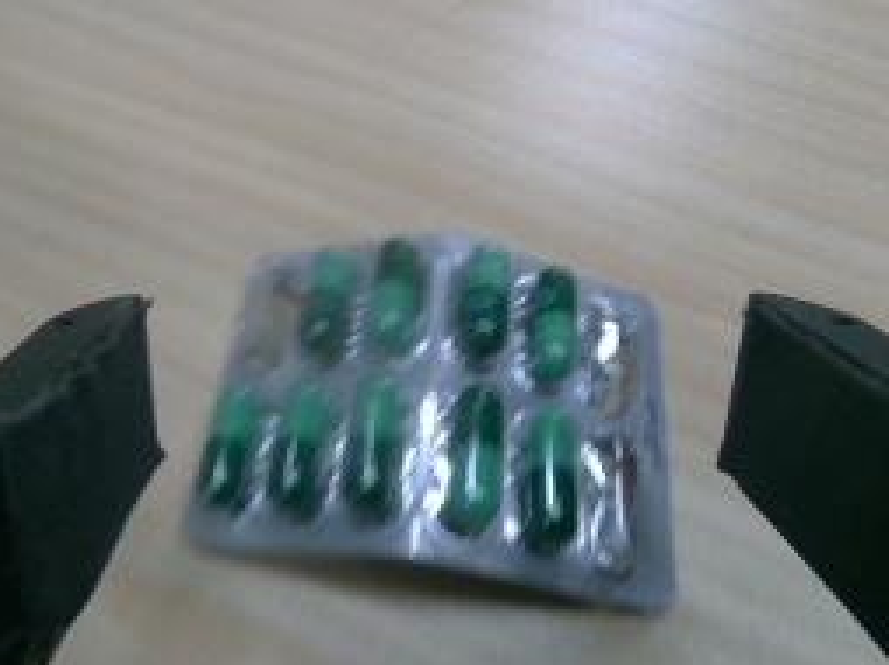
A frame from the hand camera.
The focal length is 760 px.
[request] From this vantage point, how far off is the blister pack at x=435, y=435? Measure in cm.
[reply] 11.8 cm
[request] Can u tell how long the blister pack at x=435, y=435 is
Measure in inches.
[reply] 3.1 in
